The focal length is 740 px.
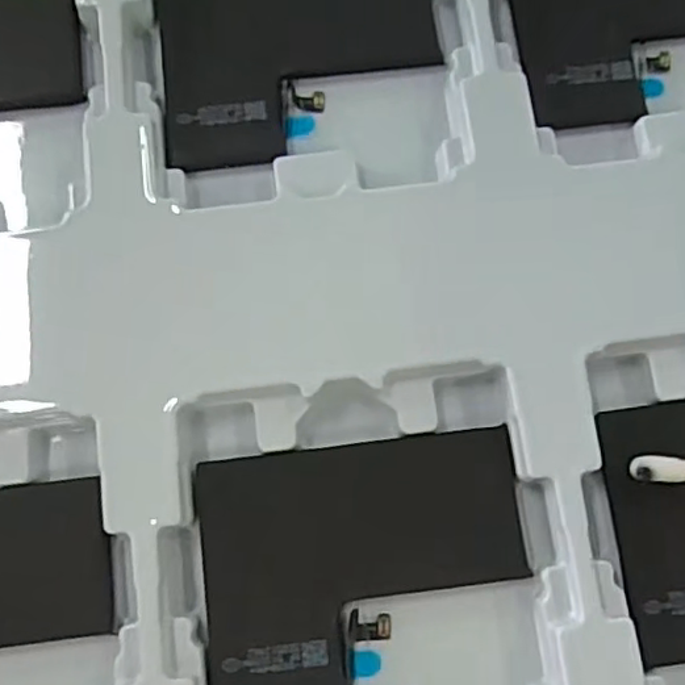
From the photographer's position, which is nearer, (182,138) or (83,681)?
(83,681)

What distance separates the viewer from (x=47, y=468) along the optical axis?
0.610ft

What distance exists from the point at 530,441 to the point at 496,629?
4.6cm

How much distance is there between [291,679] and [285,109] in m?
0.146

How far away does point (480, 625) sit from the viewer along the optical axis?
0.177 metres

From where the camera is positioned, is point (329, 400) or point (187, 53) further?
point (187, 53)

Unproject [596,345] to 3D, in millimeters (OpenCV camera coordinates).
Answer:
(62, 1, 180)

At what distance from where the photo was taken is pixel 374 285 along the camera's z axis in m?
0.184

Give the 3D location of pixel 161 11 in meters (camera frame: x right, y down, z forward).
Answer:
(-0.051, -0.094, 0.213)

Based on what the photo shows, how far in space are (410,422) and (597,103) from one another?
0.338 feet

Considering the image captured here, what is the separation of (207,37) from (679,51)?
134mm

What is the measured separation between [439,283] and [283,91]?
0.233 feet

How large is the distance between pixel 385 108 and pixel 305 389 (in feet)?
0.279

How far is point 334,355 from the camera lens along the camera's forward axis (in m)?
0.181

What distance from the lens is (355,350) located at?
0.593 feet

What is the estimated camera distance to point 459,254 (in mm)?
184

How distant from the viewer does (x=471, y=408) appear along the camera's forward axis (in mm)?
189

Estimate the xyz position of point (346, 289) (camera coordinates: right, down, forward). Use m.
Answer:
(0.001, -0.013, 0.184)

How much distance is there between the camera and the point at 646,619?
0.171m

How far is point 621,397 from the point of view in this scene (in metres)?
0.189

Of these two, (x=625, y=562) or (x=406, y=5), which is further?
(x=406, y=5)
